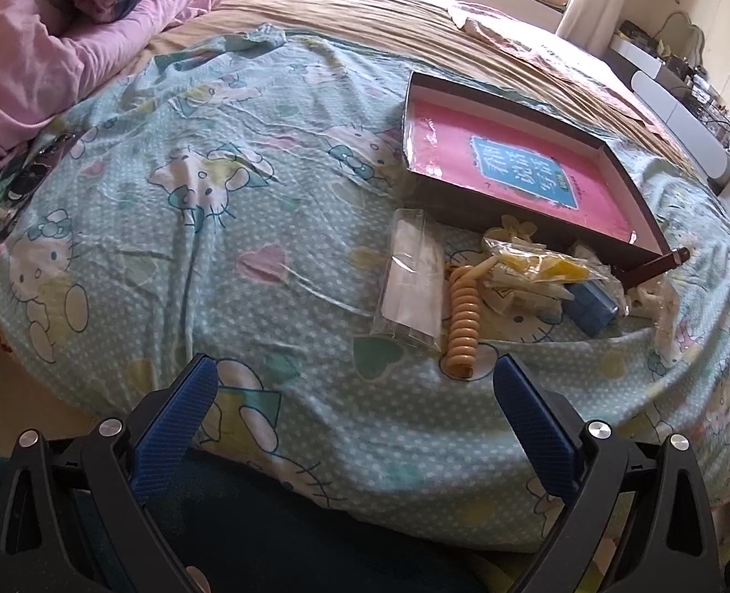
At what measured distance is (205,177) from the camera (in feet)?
0.760

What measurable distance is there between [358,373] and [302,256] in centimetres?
8.2

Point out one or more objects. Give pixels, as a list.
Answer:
- orange coiled band [462,321]
- phone [34,174]
- clear packet [412,281]

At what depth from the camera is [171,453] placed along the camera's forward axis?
0.242 ft

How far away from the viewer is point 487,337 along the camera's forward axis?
0.201 metres

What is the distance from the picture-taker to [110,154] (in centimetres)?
22.8

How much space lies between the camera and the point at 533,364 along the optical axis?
0.193 m

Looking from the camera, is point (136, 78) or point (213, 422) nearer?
point (213, 422)

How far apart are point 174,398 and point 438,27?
957 millimetres

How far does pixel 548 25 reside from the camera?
1736mm

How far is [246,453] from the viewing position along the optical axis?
170 mm

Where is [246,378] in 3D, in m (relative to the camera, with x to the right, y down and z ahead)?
(-0.066, 0.047, 0.176)

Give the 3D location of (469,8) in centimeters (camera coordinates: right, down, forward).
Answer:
(46.2, -119.6, 98.3)

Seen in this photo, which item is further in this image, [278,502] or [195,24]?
[195,24]

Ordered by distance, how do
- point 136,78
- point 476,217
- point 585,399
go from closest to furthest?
point 585,399 < point 476,217 < point 136,78

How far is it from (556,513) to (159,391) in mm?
242

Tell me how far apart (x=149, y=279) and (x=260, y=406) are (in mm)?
107

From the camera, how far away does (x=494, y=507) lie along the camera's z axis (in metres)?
0.166
